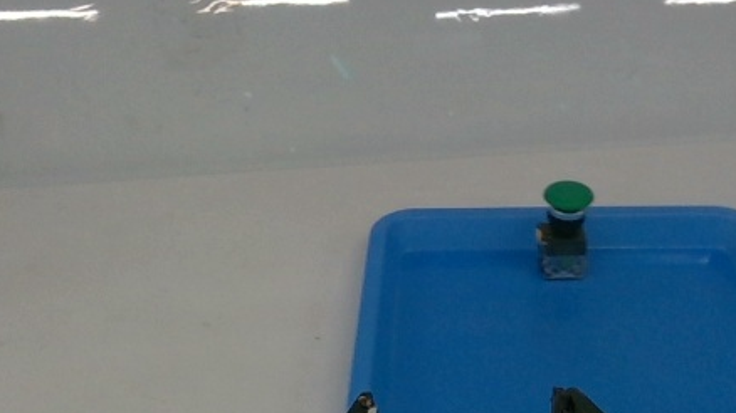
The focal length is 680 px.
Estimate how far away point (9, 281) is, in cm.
58.9
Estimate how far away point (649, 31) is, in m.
0.716
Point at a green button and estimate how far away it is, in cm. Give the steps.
Pixel: (570, 197)
Endpoints: (543, 196), (592, 196)
Size in pixels = 592 − 543 = 49 px
Physical size ≈ 3.6 cm
Distance from the camera = focal length × physical size / size in pixels = 680 × 3.6 / 49 = 50.0 cm
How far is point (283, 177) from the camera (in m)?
0.715
